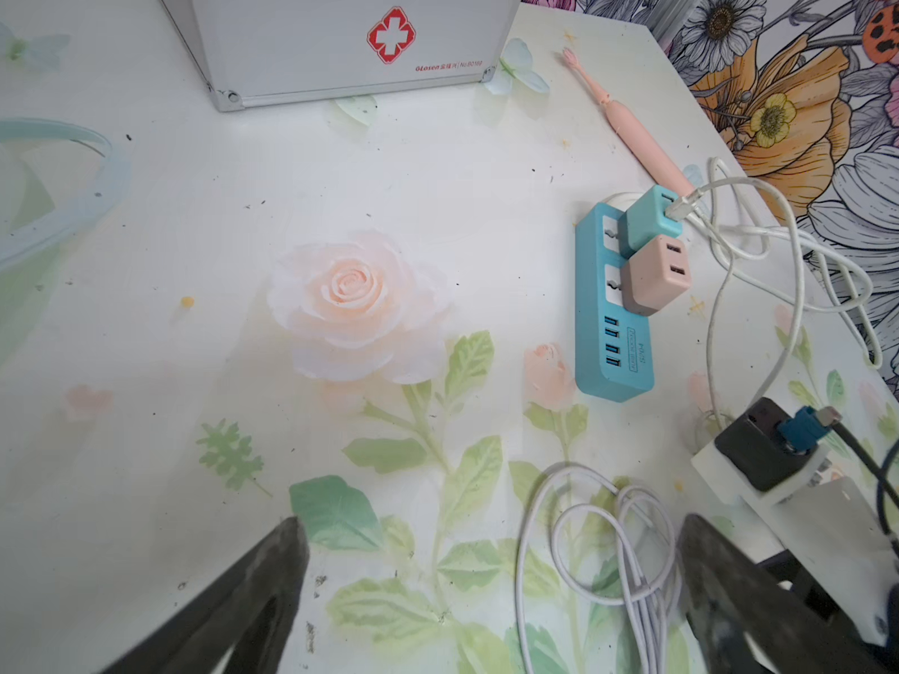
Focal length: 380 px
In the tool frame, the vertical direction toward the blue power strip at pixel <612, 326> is down.
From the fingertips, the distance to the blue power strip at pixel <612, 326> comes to 0.223 meters.
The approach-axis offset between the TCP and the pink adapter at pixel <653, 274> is 0.203 meters.
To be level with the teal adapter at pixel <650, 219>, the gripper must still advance 0.239 meters.
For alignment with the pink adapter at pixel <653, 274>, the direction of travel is right.
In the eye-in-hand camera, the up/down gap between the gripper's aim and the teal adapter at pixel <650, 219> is 0.023 meters up.
